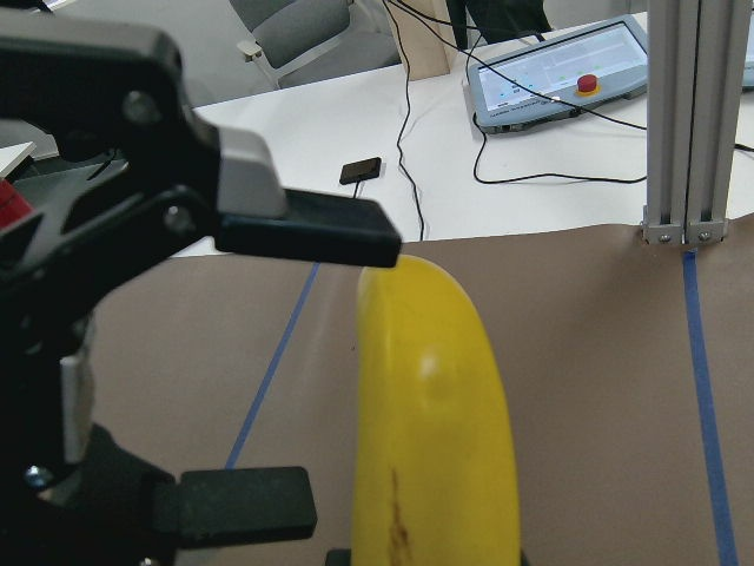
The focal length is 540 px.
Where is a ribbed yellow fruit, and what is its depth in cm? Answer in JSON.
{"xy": [436, 489], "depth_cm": 12.3}
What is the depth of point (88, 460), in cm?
13.5
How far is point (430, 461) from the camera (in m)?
0.12
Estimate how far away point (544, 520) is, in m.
0.39
